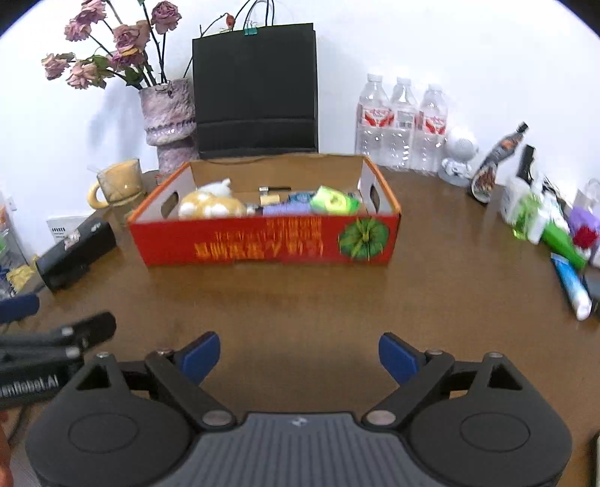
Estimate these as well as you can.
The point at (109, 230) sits thirty-six centimetres from the camera.
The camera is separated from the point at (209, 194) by thirty-seven centimetres.
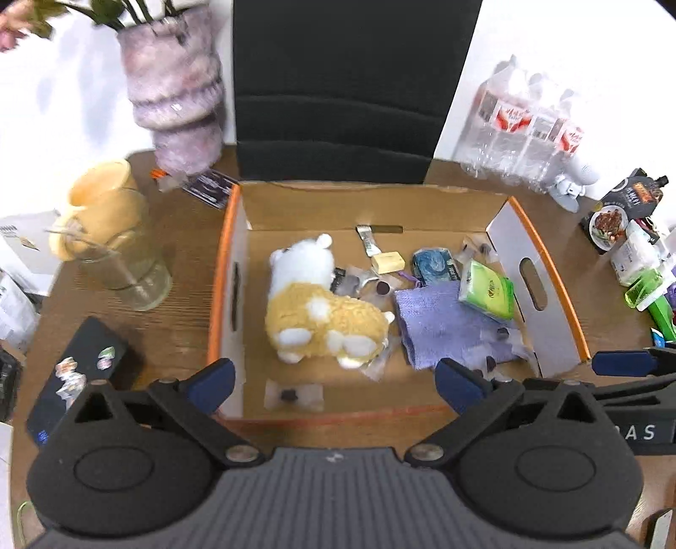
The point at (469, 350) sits twenty-eight centimetres from the camera.
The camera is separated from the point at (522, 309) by thirty-two centimetres.
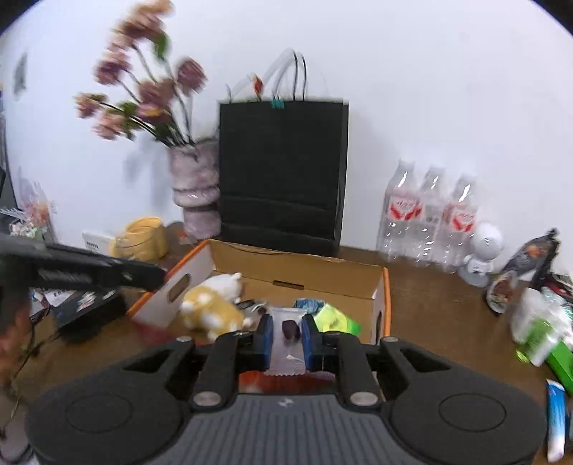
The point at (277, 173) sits forty-eight centimetres from the camera.
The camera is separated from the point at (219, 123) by forty-seven centimetres.
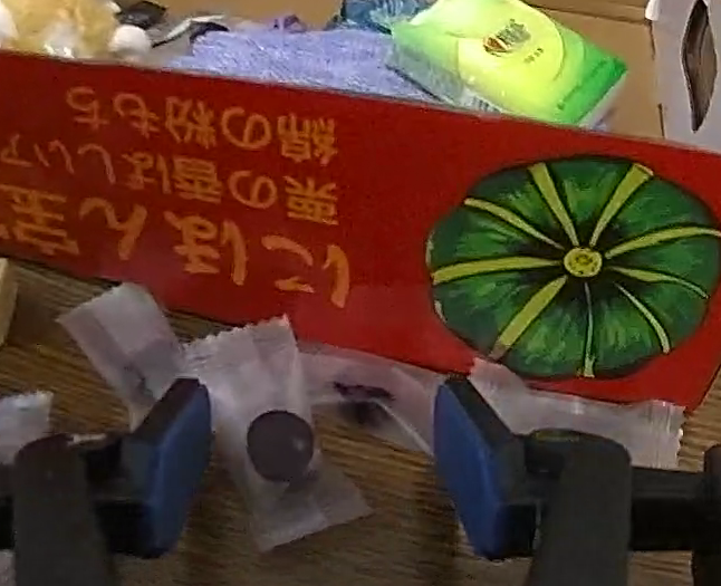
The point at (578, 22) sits thirty-four centimetres from the camera.
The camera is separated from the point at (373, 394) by eighteen centimetres.
